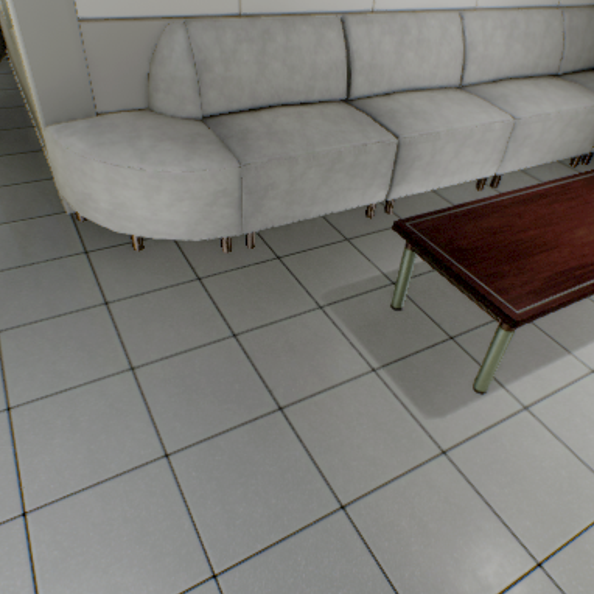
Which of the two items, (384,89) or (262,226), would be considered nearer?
(262,226)

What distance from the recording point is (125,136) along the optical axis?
2.72m

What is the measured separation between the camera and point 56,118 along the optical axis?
2893mm

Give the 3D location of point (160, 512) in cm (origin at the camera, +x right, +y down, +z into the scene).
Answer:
(-48, 77, 180)

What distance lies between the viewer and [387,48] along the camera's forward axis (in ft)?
11.2

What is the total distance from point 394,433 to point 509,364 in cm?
77

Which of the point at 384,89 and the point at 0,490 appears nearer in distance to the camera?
the point at 0,490

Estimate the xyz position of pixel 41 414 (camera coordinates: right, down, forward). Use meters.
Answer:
(-1.05, 0.48, 2.09)

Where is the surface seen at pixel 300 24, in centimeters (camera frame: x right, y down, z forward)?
(3, -172, 313)

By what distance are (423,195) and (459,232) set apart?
148cm

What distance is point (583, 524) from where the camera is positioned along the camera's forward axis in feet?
6.03

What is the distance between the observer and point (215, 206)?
274cm

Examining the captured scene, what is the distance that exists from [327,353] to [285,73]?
1838 millimetres

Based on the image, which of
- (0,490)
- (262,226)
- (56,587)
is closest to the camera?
(56,587)

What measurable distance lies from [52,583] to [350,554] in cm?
97

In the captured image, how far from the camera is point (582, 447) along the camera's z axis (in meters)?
2.10

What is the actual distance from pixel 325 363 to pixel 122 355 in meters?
0.96

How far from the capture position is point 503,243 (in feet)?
7.62

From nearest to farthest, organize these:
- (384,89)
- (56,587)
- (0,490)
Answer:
(56,587)
(0,490)
(384,89)

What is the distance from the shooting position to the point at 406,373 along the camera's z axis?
93.1 inches

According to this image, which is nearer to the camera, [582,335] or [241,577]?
[241,577]

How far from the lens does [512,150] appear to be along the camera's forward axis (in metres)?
3.68

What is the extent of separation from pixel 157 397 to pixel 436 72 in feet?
10.1
